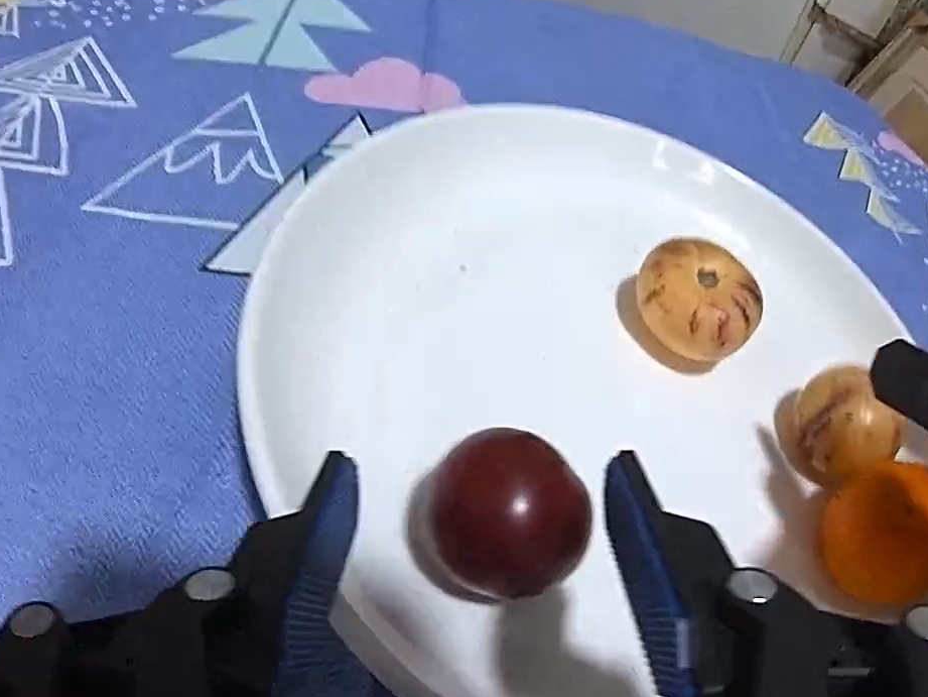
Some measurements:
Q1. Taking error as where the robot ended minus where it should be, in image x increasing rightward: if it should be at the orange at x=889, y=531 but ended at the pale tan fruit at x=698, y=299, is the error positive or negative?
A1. Negative

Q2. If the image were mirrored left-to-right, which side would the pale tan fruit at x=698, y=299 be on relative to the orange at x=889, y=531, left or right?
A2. Right

